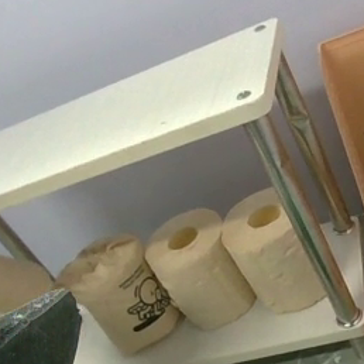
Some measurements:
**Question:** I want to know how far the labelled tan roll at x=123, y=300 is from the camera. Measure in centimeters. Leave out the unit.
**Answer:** 65.3

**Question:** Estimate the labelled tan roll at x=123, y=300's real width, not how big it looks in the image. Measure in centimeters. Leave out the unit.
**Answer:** 8.9

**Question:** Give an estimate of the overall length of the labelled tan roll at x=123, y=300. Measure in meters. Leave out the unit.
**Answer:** 0.150

